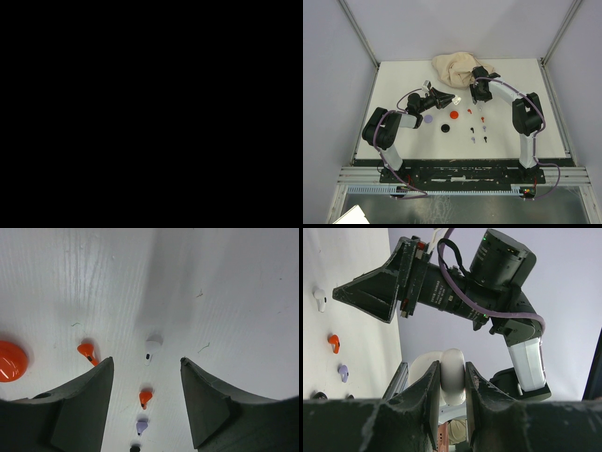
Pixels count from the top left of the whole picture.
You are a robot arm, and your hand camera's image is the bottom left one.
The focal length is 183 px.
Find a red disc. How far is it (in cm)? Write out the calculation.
Location: (9, 361)
Edge pixels: (14, 343), (14, 380)
Apparent size = 380 - 343 = 37 px
Physical size: about 4.0 cm
Distance from the camera = focal length * physical size / apparent size = 183 * 4.0 / 37 = 19.8 cm
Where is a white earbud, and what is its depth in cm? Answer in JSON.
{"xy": [150, 348], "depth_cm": 19.6}
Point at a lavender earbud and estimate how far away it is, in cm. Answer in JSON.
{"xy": [141, 427], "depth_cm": 25.0}
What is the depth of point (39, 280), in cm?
16.2
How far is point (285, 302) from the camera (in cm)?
17.3
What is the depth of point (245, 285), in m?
0.17
